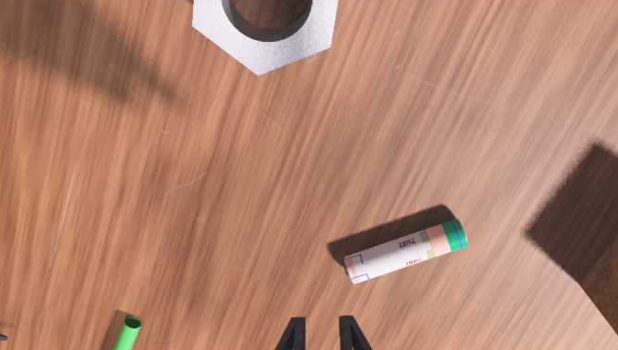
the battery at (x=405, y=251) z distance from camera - 198 millimeters
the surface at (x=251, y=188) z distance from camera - 198 millimeters
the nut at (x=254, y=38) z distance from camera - 158 millimeters
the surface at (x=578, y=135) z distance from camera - 191 millimeters
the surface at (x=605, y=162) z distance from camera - 195 millimeters
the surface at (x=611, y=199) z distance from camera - 201 millimeters
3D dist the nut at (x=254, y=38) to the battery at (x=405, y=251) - 92 millimeters
